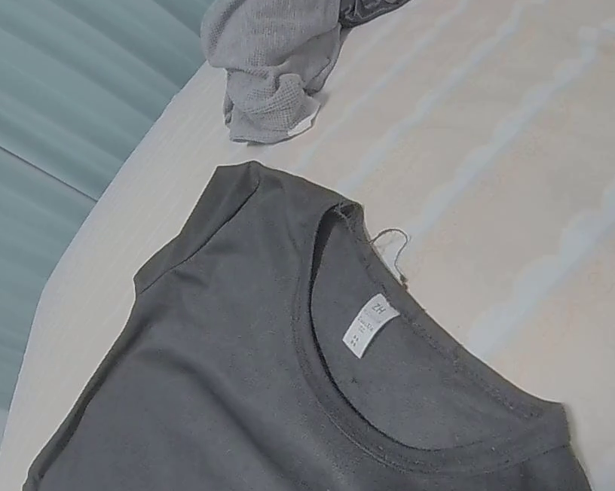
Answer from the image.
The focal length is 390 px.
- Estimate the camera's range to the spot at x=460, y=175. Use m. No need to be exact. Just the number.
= 0.22
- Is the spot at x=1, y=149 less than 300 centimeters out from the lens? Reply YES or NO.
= YES
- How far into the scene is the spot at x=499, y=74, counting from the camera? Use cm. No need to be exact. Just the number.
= 24
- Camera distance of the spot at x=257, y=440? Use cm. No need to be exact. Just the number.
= 20
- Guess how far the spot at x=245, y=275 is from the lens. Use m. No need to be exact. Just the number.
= 0.30
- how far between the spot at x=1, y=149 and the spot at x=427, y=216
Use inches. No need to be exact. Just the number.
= 68
